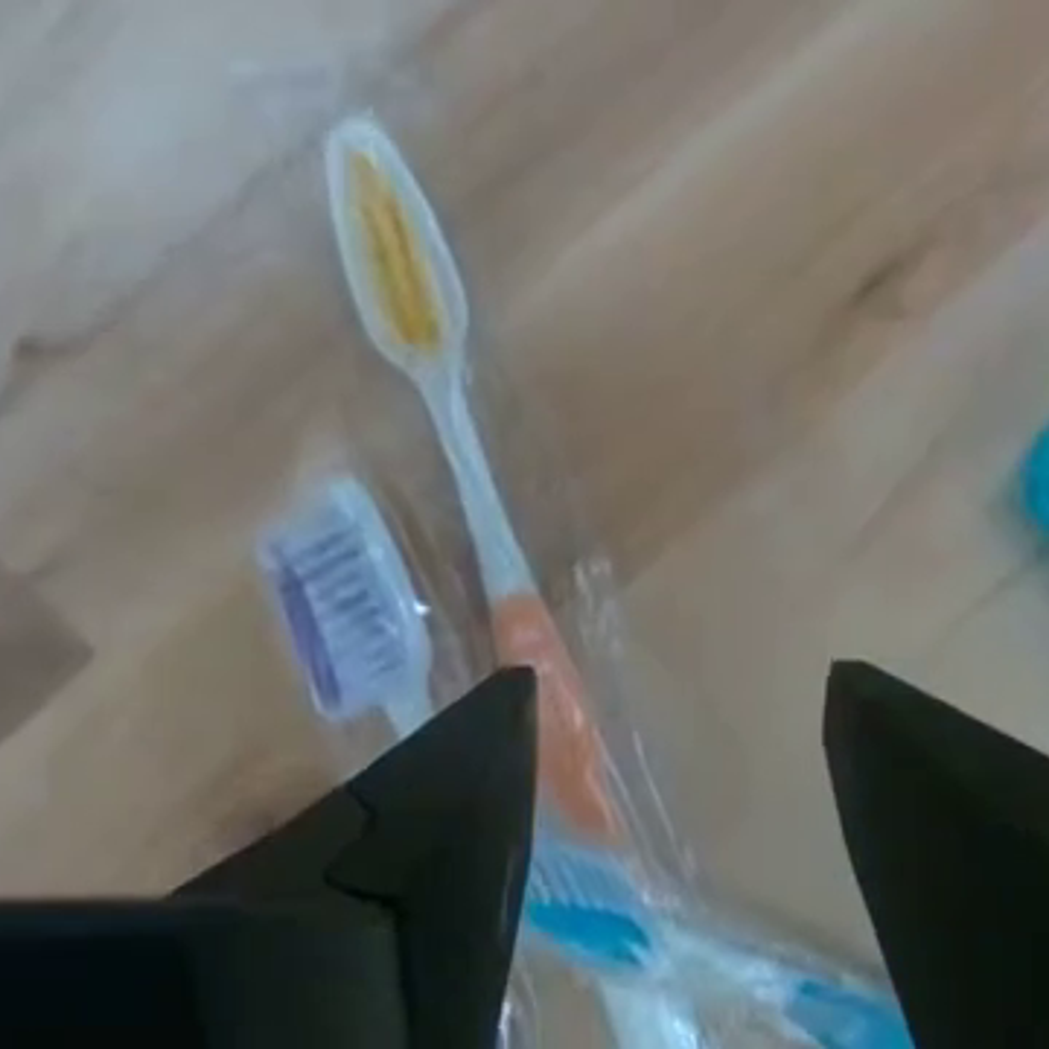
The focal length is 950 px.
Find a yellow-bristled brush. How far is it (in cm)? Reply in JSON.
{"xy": [397, 257], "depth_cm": 12.9}
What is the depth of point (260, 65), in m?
0.121
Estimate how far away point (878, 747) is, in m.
0.090
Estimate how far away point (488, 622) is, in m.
0.143
